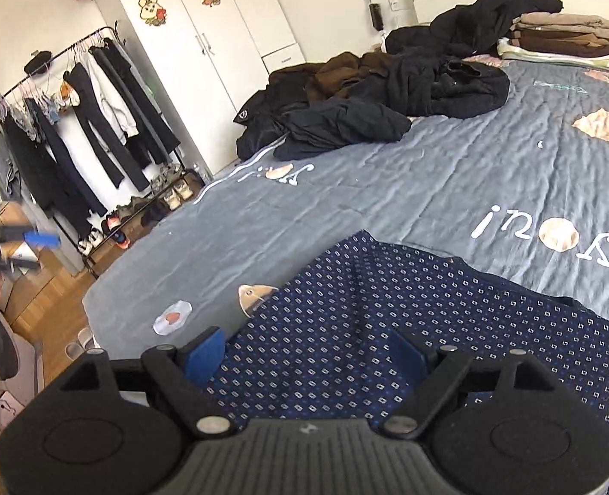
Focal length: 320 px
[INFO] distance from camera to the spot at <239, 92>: 2015 millimeters.
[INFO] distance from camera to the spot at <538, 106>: 555 millimeters.
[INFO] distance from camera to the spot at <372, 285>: 335 millimeters.
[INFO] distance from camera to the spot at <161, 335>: 433 millimeters.
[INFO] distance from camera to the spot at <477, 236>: 358 millimeters.
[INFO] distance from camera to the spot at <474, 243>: 353 millimeters.
